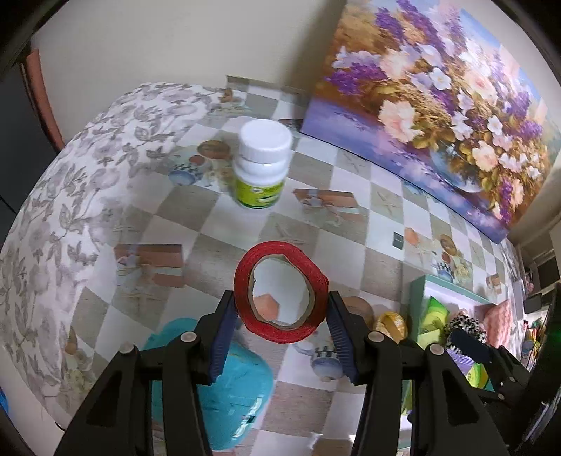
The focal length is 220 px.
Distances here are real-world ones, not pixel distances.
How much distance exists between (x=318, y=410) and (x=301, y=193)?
0.877 feet

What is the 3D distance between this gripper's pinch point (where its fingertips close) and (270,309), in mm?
91

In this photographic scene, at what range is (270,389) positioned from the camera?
11.3cm

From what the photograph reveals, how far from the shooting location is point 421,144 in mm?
289

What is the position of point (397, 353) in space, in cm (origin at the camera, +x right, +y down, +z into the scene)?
(4.2, 4.0, 6.2)

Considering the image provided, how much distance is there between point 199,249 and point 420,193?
1.278ft

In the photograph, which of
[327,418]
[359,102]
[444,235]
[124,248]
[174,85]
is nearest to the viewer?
[327,418]

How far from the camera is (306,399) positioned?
0.177 m

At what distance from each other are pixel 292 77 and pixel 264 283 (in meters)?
0.403

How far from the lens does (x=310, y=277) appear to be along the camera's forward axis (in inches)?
4.63

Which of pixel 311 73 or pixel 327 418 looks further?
pixel 311 73

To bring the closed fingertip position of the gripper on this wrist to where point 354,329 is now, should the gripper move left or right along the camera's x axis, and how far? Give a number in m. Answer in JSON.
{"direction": "right", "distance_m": 0.031}

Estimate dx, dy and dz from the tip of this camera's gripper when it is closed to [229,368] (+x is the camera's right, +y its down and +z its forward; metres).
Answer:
(-0.029, 0.041, -0.021)

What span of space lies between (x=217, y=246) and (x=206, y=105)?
30.6cm

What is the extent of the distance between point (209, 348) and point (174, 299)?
15.4 cm

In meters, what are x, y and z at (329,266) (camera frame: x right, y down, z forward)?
(0.059, 0.029, 0.246)

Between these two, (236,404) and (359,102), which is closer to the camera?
(236,404)

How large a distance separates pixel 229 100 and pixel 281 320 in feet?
1.329

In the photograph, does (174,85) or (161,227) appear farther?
(174,85)

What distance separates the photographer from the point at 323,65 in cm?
24.8

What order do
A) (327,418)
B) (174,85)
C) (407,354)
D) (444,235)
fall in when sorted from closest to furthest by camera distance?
(407,354) < (327,418) < (444,235) < (174,85)

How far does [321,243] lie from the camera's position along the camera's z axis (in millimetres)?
257

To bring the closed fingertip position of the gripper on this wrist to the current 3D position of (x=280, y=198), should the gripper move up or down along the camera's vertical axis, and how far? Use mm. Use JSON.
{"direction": "up", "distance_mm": 90}

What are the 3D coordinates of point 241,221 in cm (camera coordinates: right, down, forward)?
(-4.5, -2.3, 25.1)

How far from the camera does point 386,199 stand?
0.311 m

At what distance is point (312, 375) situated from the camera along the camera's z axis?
190mm

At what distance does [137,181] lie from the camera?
24.9 cm
